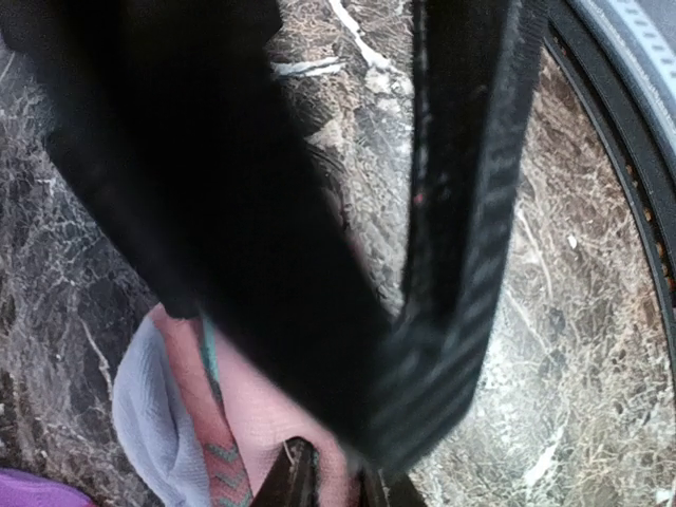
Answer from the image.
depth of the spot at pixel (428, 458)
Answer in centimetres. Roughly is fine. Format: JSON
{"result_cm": 11}
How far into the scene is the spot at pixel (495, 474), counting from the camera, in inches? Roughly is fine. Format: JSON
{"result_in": 4}
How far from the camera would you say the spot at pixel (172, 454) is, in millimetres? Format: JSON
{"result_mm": 98}
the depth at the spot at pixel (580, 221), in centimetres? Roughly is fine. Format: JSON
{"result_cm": 13}
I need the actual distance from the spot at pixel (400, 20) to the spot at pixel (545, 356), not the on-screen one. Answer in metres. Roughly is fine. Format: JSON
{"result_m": 0.16}
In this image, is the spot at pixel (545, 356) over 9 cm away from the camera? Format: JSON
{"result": true}
